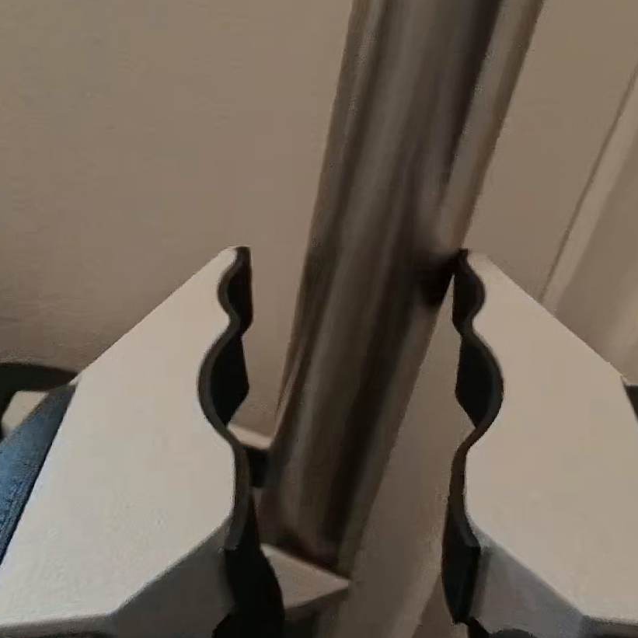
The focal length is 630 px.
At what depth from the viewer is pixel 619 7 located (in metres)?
0.150

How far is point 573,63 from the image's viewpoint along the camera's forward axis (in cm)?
15.8

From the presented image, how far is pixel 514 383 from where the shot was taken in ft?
0.303

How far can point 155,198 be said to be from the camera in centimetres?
18.4

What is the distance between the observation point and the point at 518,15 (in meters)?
0.101

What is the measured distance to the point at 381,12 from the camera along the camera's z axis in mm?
103

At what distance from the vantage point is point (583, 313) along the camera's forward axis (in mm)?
154
